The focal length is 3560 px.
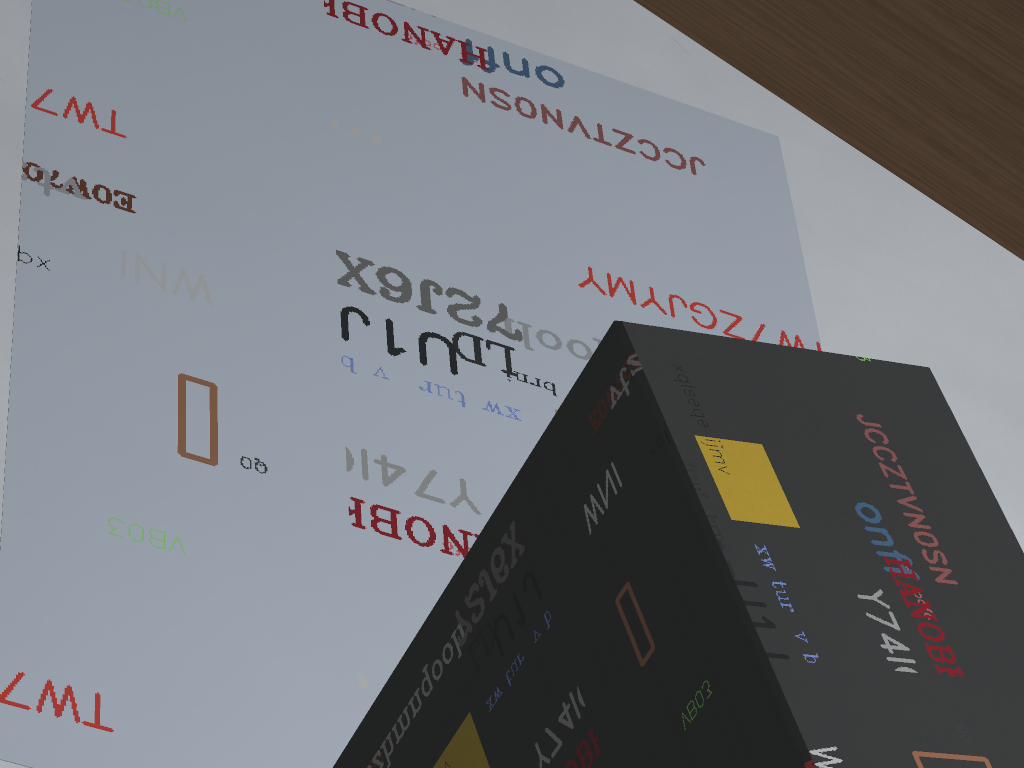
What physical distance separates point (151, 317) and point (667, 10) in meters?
1.817

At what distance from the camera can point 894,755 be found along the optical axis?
1.688ft

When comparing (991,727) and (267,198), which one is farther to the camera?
(267,198)

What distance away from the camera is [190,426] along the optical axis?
0.759 metres

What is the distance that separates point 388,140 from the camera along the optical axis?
87.1cm

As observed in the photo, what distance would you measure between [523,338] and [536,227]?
0.046m

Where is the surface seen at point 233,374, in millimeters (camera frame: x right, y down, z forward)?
(-61, -2, 778)

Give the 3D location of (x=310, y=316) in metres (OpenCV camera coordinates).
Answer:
(-0.046, -0.015, 0.806)

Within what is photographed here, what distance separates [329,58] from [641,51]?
0.352 feet

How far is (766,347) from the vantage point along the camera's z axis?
22.70 inches

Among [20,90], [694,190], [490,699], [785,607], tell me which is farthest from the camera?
[694,190]

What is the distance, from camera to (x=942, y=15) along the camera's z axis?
9.031ft

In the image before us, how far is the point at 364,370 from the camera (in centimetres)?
80.0

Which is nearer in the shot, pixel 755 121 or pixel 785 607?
pixel 785 607

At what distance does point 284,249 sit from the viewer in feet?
2.689

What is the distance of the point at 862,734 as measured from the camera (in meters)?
0.515

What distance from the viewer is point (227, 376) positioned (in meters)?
0.777

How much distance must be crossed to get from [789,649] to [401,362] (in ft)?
0.976

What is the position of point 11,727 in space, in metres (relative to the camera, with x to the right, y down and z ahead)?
(-0.094, 0.065, 0.672)

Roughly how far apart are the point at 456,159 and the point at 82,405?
0.163 m

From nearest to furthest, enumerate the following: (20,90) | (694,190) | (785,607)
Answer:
1. (785,607)
2. (20,90)
3. (694,190)

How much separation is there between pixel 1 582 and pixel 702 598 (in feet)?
0.688
